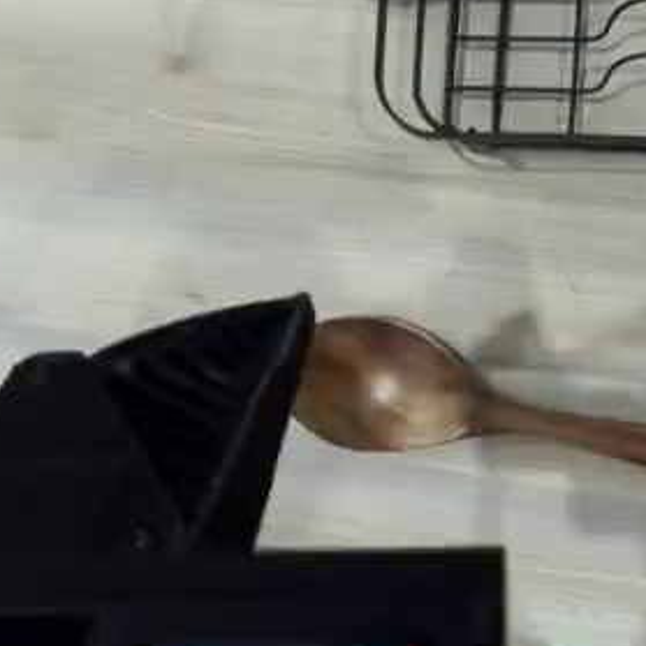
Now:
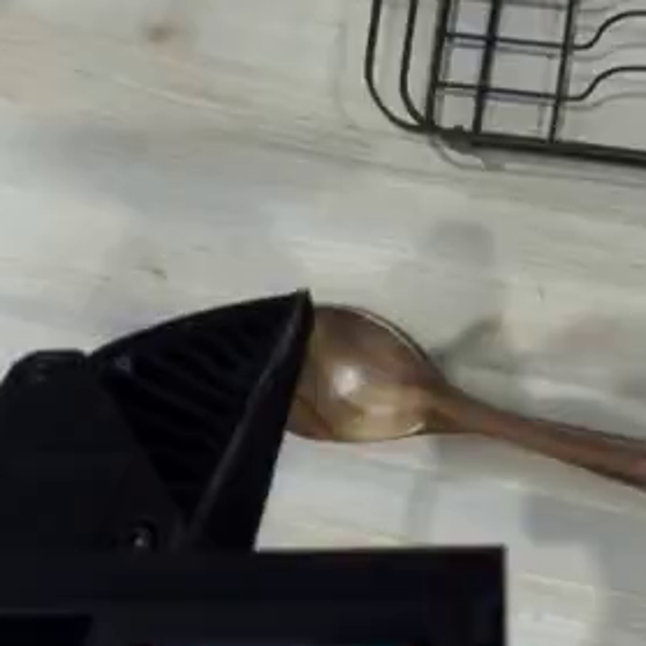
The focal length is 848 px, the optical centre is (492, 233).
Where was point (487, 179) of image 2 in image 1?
[511, 179]
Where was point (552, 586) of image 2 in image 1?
[605, 582]
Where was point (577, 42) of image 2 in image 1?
[589, 34]
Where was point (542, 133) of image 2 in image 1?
[562, 128]
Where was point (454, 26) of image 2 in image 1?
[465, 30]
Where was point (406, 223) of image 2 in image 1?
[433, 229]
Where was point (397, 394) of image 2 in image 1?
[436, 400]
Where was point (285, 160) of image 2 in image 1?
[310, 177]
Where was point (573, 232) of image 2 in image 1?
[600, 225]
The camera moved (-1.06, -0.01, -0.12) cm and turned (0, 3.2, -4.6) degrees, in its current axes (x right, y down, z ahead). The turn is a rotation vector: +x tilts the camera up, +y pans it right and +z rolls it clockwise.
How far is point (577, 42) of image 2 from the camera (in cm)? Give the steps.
In image 1: (589, 34)
Lens distortion: small
Without the rotation = (589, 34) rotated by (0, -3.2, 4.6) degrees = (557, 42)
Disparity in x = 557 - 577 = -20 px
Pixels from centre = 557 - 492 = 65 px
Depth = (focal length * move right - pixels from centre * move ahead) / disparity = (848 * (-1.06) - 65 * (-0.12)) / (-20) = (-898.88 - (-7.8)) / (-20) = -891.08 / (-20) = 44.6 cm
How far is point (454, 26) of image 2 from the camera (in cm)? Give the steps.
In image 1: (465, 30)
Lens distortion: small
Without the rotation = (465, 30) rotated by (0, -3.2, 4.6) degrees = (434, 26)
Disparity in x = 434 - 454 = -20 px
Pixels from centre = 434 - 492 = -58 px
Depth = (focal length * move right - pixels from centre * move ahead) / disparity = (848 * (-1.06) - (-58) * (-0.12)) / (-20) = (-898.88 - 6.96) / (-20) = -905.84 / (-20) = 45.3 cm
